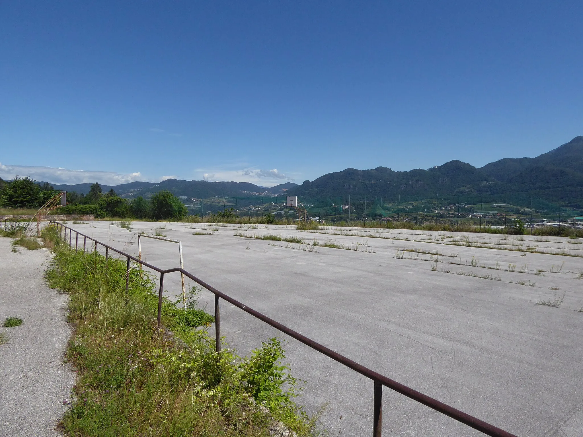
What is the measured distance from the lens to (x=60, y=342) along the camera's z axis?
4613mm

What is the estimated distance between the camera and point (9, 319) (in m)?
5.39

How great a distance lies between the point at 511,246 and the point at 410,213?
20010 millimetres

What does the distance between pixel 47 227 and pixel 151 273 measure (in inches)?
632

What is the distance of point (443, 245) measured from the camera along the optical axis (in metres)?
17.1

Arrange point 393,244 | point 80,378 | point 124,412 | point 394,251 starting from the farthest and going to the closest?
point 393,244 → point 394,251 → point 80,378 → point 124,412

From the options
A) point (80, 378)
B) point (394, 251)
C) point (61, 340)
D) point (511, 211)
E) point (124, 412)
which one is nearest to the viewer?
point (124, 412)

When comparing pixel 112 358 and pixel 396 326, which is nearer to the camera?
pixel 112 358

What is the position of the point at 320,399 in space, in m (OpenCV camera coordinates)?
(0.31, 1.93, 3.58)

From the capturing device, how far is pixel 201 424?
2744 millimetres

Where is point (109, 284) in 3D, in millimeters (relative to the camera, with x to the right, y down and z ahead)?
(-3659, 1334, 6746)

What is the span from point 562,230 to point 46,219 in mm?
46452

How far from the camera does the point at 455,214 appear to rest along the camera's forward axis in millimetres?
32906

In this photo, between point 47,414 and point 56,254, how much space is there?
35.3 ft

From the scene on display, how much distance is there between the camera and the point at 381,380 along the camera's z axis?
1.83 meters

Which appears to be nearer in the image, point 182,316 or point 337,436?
point 337,436

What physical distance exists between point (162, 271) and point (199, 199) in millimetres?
61597

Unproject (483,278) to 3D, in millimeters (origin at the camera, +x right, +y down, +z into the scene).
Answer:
(5291, 1649, 9250)

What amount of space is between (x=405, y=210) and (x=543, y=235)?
51.2 ft

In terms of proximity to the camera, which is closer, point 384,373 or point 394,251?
point 384,373

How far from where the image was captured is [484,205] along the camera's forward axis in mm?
33969

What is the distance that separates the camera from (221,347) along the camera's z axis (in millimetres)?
4785

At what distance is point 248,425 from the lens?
113 inches
